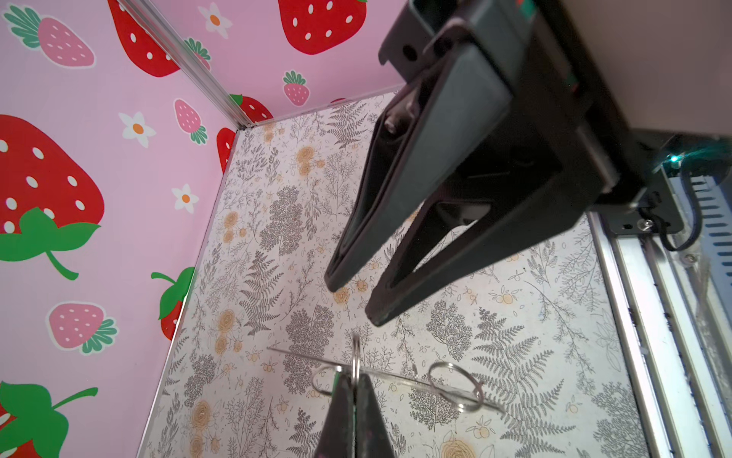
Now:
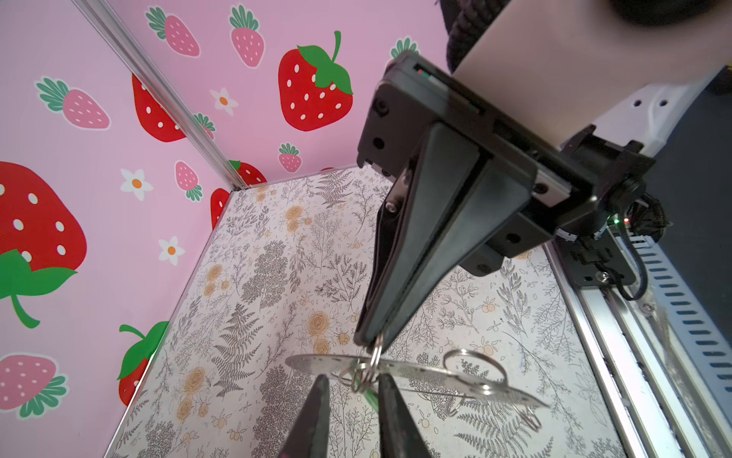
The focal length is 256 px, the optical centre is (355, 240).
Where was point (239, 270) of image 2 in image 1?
[255, 217]
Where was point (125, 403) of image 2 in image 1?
[169, 338]
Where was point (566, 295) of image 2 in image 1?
[599, 245]
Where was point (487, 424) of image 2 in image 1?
[500, 366]
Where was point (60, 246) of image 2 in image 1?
[77, 201]
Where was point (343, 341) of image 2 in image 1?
[362, 288]
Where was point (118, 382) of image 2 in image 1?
[160, 321]
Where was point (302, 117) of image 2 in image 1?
[307, 36]
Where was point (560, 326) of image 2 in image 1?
[587, 276]
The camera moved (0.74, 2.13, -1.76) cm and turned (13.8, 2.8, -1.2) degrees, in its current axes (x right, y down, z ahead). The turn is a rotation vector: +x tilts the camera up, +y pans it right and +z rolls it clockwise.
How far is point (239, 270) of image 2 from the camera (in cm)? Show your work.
Match in image 1: (255, 217)
Lens distortion: small
Corrected for the turn = (255, 217) rotated by (-13.8, -2.8, 1.2) degrees = (239, 277)
Parallax in y = 277 - 270 = 7 px, too small to triangulate
Depth ≈ 56.9 cm
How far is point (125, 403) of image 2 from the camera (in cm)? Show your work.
Match in image 1: (169, 338)
Lens distortion: small, but non-square pixels can throw off triangulation
Depth ≈ 47.7 cm
